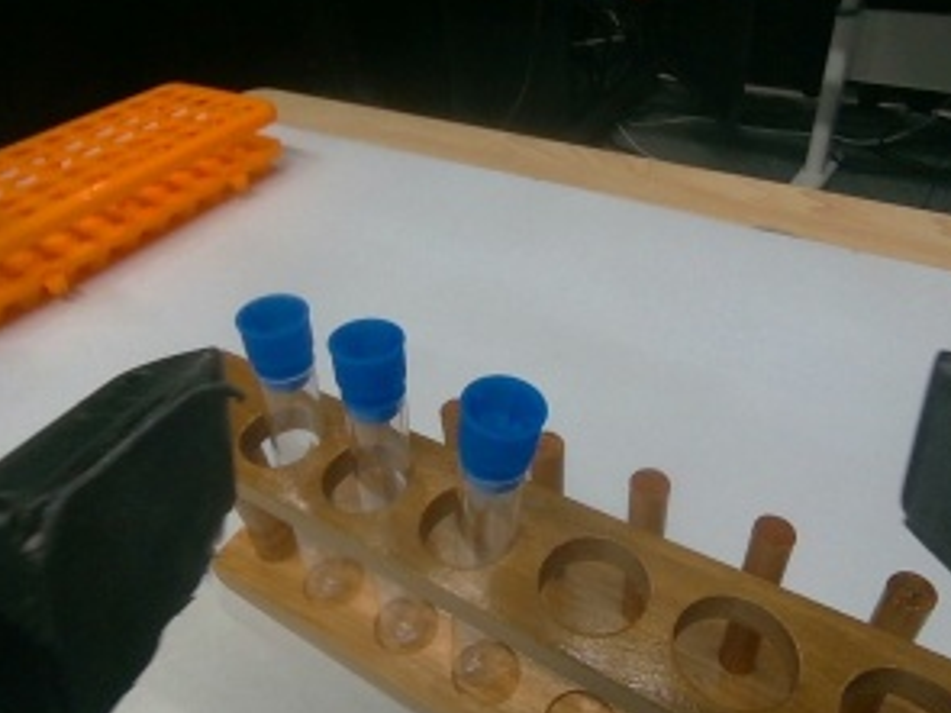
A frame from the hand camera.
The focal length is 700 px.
Operator: To blur out the orange rack at column 53, row 204 for privacy, which half of the image should I blur, left or right?
Robot: left
Operator: Panning which way, left or right, would be a mistake if you want the smooth blue plastic cap at column 275, row 314 centred in the shot?
Robot: right
